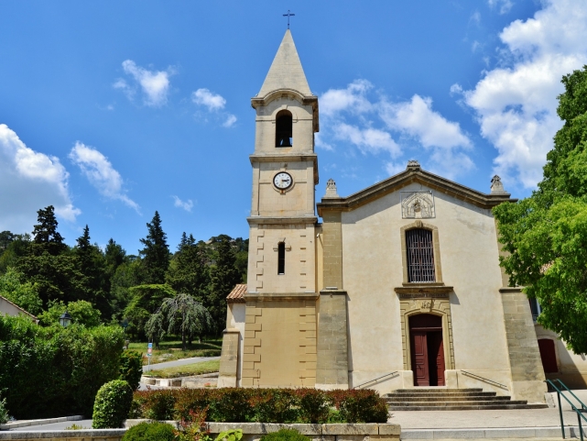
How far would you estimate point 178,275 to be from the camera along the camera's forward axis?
64.4m

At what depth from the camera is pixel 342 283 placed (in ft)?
68.9

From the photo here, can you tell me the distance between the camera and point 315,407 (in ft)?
36.6

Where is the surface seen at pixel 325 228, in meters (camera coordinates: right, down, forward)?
(1.40, 0.36, 21.84)

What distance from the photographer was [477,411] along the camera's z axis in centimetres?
1777

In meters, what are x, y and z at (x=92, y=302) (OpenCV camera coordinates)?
(-23.61, 9.55, 58.95)

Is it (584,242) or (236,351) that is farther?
(236,351)

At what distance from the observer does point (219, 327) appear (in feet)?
195

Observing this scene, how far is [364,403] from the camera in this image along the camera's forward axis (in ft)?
36.5

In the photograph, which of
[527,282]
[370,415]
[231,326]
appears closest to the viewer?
[370,415]

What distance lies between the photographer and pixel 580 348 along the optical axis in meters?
14.3

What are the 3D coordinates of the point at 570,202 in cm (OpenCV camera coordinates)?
(739, -49, 1329)

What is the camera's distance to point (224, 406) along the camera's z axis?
11183 mm

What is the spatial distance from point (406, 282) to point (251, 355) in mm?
7071

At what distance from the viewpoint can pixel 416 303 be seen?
20519 mm

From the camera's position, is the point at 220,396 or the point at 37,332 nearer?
the point at 220,396

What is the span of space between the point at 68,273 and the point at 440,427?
49571mm

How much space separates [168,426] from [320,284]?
12326 mm

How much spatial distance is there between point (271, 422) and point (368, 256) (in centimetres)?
1132

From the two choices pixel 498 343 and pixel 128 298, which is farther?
pixel 128 298

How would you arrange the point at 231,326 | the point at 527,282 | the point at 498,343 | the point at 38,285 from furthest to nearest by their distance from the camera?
the point at 38,285 → the point at 231,326 → the point at 498,343 → the point at 527,282

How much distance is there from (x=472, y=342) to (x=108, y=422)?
14.5 m

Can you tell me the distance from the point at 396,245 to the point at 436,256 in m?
1.70
